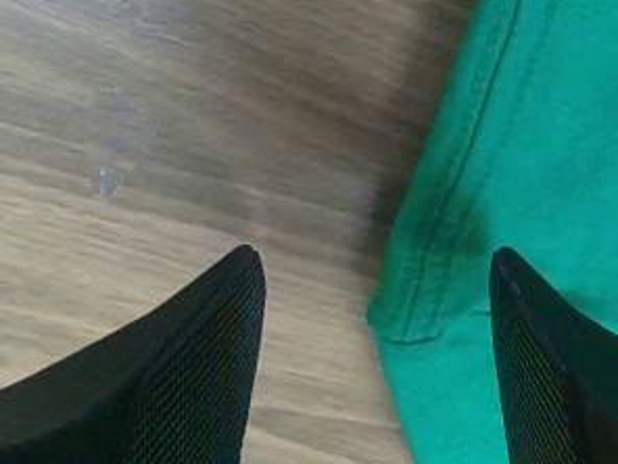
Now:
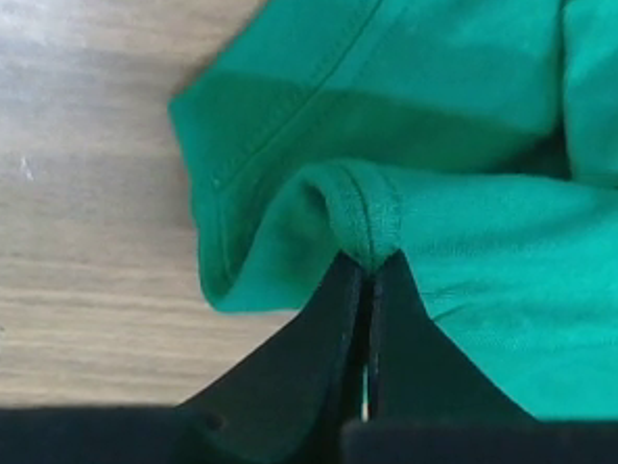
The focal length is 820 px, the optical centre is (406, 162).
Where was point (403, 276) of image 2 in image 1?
on the gripper
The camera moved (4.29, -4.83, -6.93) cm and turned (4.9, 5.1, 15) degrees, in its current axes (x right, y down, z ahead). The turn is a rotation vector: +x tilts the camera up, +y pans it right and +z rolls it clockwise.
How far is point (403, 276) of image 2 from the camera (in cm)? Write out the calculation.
Match in image 1: it moves with the camera, so can't triangulate
Depth ≈ 12.7 cm
